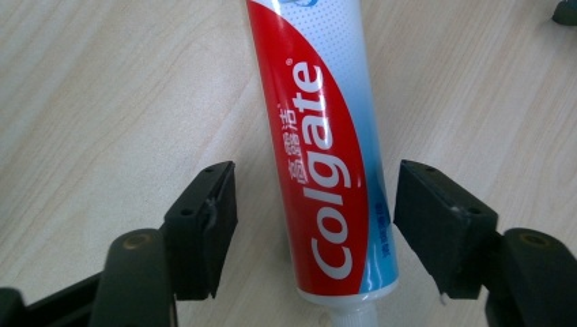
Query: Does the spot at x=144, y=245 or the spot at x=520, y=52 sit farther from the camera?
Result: the spot at x=520, y=52
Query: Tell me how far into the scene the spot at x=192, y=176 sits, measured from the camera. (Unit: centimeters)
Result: 12.2 centimeters
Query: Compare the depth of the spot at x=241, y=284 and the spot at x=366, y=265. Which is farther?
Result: the spot at x=241, y=284
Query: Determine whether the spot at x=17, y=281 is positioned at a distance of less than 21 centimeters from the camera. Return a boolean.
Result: true
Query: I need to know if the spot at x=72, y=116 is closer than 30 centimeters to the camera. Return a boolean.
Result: true
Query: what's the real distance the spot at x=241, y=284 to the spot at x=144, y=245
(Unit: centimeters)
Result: 7.1 centimeters
